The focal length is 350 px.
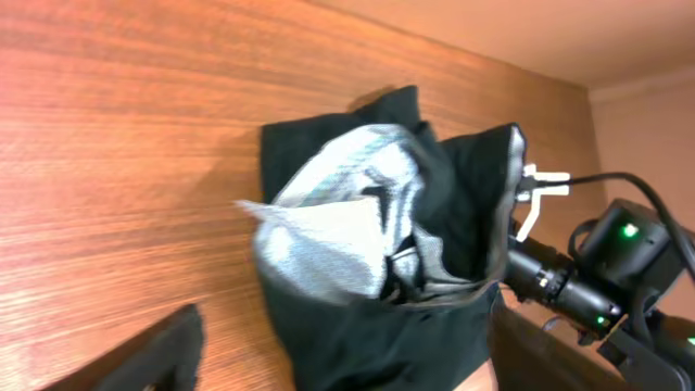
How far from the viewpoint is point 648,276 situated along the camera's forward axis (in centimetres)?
29.4

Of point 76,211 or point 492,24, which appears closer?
point 76,211

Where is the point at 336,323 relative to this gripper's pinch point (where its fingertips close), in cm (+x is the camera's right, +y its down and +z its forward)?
(-0.9, 7.2, 19.7)

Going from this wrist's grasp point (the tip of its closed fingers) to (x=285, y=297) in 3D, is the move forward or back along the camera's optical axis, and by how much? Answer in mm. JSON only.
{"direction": "forward", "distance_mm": 194}

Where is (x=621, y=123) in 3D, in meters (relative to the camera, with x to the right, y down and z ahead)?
(0.595, -0.159, 0.758)

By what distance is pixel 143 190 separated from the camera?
0.257 meters

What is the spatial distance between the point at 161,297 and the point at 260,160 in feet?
0.437

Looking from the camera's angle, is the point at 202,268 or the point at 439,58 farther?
the point at 439,58

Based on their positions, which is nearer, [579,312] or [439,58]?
[579,312]

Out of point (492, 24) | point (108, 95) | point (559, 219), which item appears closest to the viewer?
point (108, 95)

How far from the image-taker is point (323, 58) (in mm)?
367

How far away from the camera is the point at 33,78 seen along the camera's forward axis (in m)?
0.228

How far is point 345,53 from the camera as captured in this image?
0.386 meters

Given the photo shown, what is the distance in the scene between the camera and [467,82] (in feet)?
1.697

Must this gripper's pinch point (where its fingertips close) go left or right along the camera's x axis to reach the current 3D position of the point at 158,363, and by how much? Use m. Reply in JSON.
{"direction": "left", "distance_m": 0.039}

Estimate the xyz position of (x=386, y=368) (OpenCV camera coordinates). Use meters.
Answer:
(0.036, 0.163, 0.331)

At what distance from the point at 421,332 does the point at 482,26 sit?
386 millimetres

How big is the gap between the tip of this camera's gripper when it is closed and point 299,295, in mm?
203

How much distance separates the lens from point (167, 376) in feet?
0.260

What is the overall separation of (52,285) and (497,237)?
0.341m

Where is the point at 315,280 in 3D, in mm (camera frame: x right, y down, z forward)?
(-27, 68, 286)

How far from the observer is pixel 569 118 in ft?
2.347

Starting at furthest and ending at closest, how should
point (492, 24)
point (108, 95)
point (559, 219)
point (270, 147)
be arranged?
point (559, 219) → point (492, 24) → point (270, 147) → point (108, 95)

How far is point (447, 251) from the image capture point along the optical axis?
1.126ft

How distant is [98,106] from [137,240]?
9.9 centimetres

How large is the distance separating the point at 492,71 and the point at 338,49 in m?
0.305

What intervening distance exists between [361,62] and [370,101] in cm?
4.6
